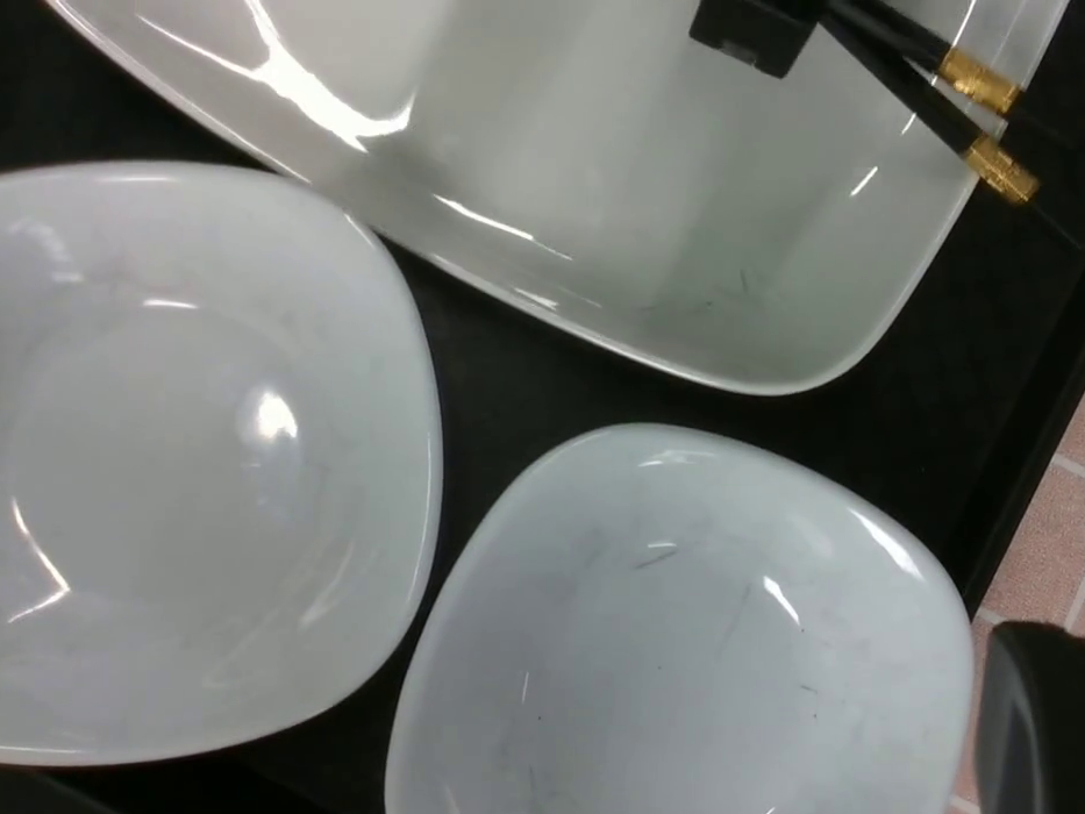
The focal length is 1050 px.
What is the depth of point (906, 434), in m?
0.285
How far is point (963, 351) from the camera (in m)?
0.289
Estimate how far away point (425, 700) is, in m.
0.239
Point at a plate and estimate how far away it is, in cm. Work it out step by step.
Position in the image: (184, 416)
Opposite edges: (181, 165), (181, 754)
Size in the image = 754 - 165 = 589 px
True size ≈ 13.0 cm
Distance = focal length × true size / size in the image = 1050 × 13.0 / 589 = 23.2 cm
